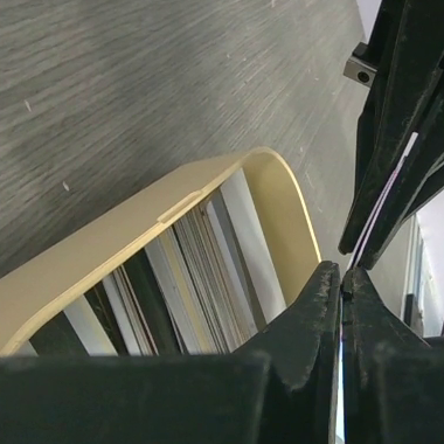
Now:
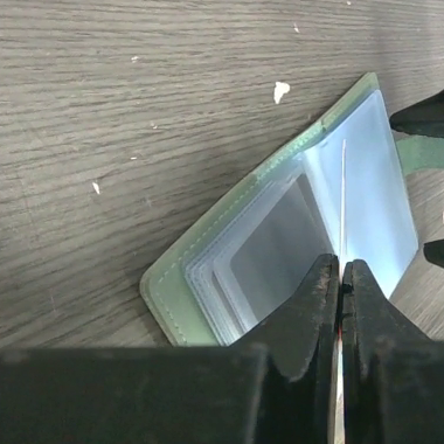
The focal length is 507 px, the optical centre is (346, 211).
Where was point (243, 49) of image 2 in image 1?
hidden
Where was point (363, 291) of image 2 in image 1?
on the gripper
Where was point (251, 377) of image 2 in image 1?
on the gripper
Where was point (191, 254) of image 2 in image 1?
out of view
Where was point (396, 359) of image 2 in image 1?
on the gripper
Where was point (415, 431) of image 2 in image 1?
on the gripper
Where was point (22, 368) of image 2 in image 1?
on the gripper
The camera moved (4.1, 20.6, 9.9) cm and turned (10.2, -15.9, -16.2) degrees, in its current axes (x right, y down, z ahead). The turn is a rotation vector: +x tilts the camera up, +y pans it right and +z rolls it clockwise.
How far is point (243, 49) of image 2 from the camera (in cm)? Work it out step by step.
Same point in image 1: hidden, so can't triangulate
Estimated depth ≈ 17.3 cm
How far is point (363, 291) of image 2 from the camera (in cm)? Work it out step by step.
Same point in image 1: it moves with the camera, so can't triangulate
Estimated depth ≈ 11.3 cm
